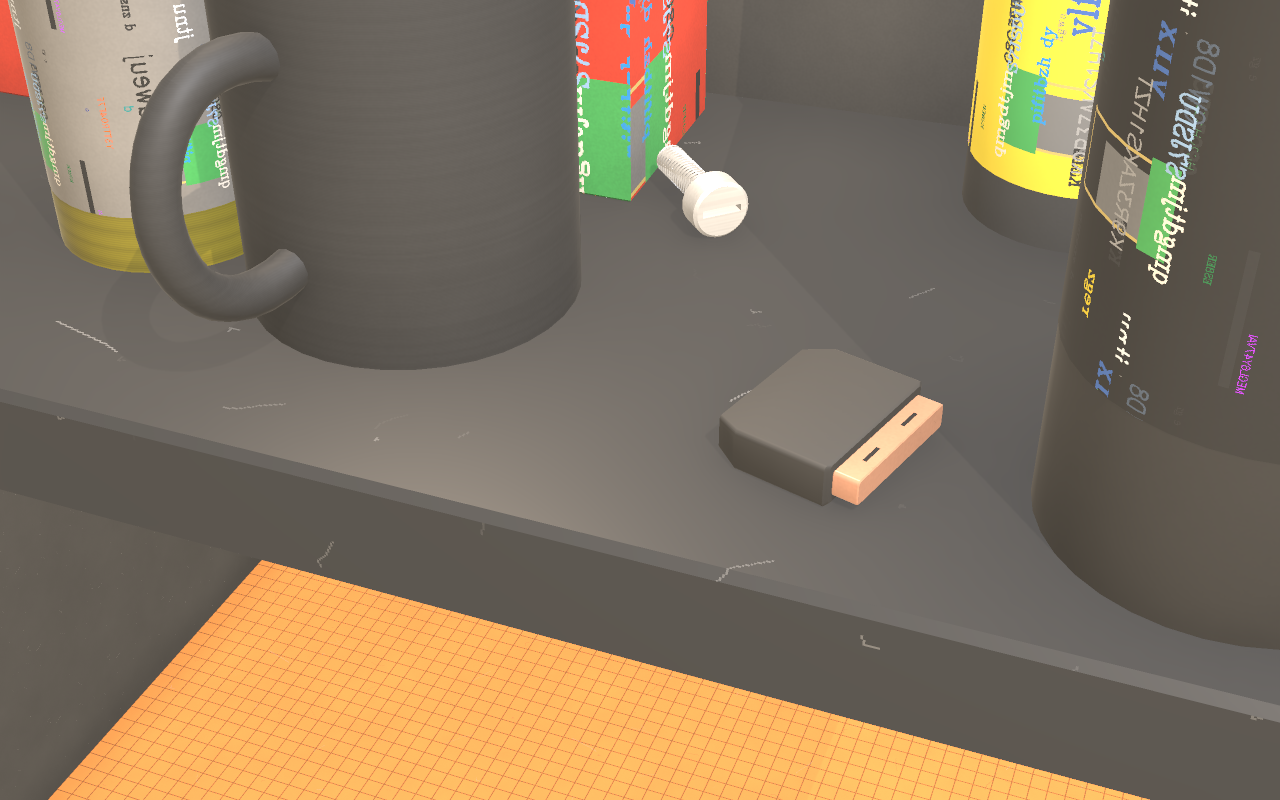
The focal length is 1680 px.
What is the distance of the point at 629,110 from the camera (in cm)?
42.2

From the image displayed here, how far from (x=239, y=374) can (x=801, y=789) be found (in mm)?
932

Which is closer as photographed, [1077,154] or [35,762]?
[1077,154]

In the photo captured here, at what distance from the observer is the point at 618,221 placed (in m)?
0.429

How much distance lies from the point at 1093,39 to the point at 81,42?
228 mm

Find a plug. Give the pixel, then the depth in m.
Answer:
(828, 426), 0.337 m

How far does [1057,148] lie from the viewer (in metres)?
0.401

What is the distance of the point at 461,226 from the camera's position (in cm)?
35.6

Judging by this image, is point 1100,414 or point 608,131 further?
point 608,131

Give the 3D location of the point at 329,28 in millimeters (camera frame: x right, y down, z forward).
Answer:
(-61, -72, 328)

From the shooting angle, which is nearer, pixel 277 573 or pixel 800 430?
pixel 800 430

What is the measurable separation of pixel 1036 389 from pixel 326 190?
0.158 metres

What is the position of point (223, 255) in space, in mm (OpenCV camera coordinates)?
(-102, -35, 412)

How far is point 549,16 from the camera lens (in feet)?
1.142

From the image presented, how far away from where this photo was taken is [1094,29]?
0.382 metres

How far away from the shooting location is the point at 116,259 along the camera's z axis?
407 mm

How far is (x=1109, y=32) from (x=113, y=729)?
115.9 cm

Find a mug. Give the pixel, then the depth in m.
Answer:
(377, 175), 0.345 m

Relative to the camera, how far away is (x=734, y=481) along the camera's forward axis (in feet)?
1.111
